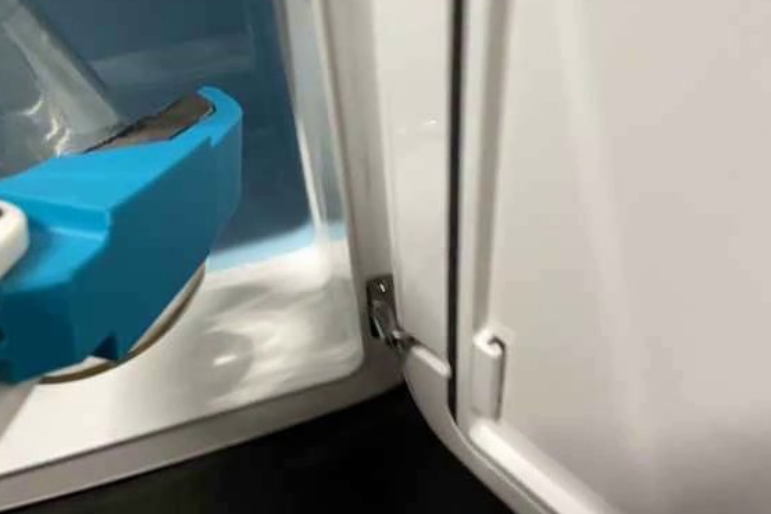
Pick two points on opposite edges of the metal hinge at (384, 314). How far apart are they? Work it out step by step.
Real span ≈ 3.0 cm
Endpoints: (372, 278), (398, 352)
Span in the image = √((398 − 372)² + (352 − 278)²) = 78 px
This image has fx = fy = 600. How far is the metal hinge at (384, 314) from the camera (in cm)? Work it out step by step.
Depth = focal length × real span ÷ span in the image = 600 × 3.0 ÷ 78 = 23.1 cm
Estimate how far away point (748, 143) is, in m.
0.108
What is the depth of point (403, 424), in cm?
26.5
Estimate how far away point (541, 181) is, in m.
0.147
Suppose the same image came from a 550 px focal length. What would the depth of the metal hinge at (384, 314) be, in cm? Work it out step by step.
Depth = focal length × real span ÷ span in the image = 550 × 3.0 ÷ 78 = 21.2 cm
